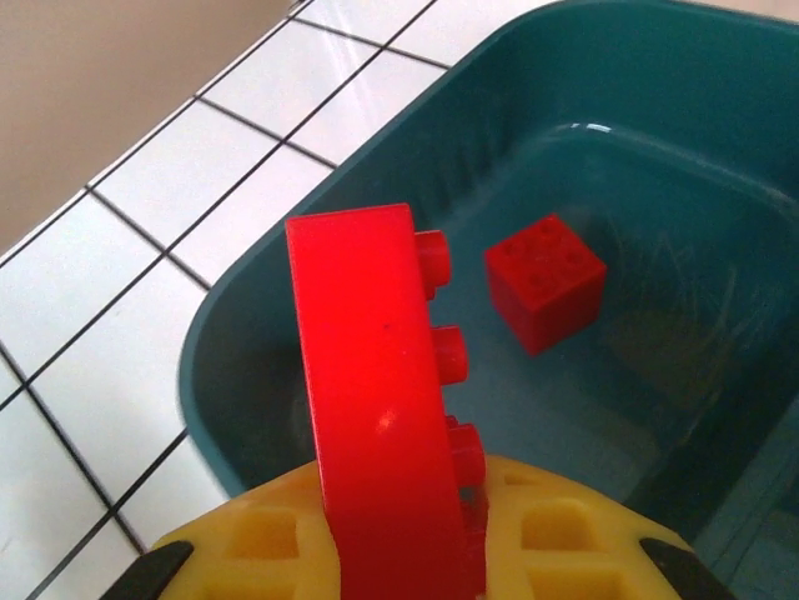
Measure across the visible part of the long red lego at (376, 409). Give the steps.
Actual size ≈ 1.9 cm
Edges: (311, 418), (442, 400)
Size in pixels = √((442 − 311)² + (418 − 400)²) = 132 px
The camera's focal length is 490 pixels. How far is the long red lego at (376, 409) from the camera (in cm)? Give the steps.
Depth = focal length × actual size ÷ size in pixels = 490 × 1.9 ÷ 132 = 7.1 cm
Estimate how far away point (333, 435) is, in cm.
6.9
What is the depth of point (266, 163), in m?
0.306
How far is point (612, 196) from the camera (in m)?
0.232
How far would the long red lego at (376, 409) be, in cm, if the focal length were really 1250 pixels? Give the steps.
Depth = focal length × actual size ÷ size in pixels = 1250 × 1.9 ÷ 132 = 18.0 cm
